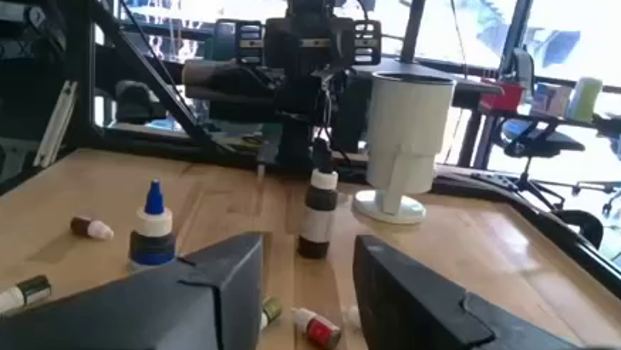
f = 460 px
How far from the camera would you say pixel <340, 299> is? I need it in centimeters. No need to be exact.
roughly 45 cm
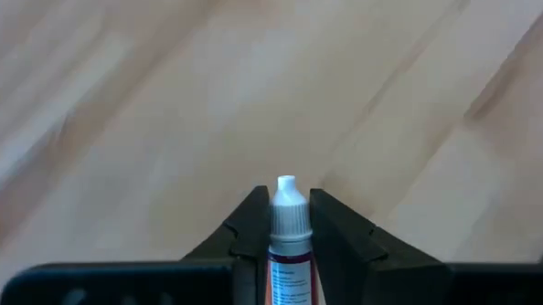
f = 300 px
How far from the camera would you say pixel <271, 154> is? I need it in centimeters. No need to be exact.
roughly 13 cm
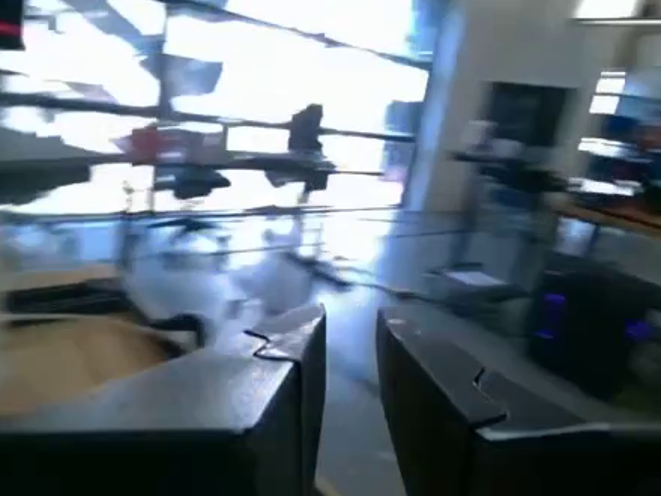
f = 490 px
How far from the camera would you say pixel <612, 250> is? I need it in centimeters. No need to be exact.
roughly 294 cm
